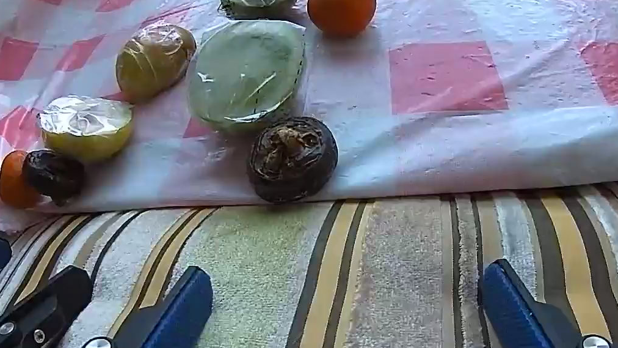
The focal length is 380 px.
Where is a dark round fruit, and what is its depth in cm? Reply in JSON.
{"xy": [293, 158], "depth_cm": 14.4}
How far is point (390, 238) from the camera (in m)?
0.129
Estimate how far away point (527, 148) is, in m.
0.148
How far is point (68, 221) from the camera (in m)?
0.170
